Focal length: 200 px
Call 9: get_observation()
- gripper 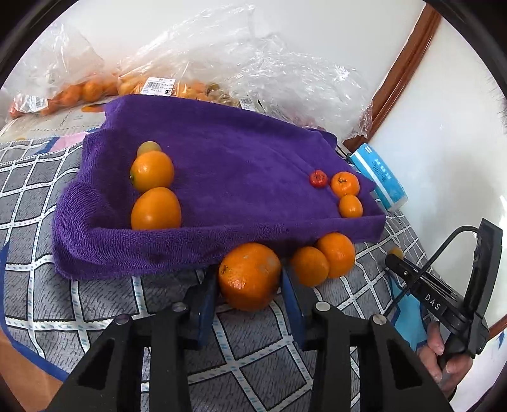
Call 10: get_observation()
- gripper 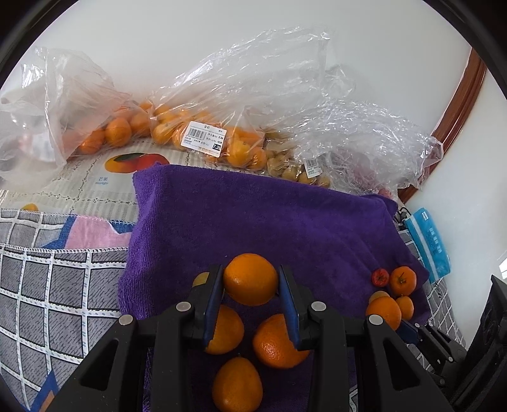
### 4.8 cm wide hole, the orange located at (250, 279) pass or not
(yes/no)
yes

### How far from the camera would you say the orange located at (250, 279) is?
10.2 cm

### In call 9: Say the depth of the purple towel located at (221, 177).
18.4 cm

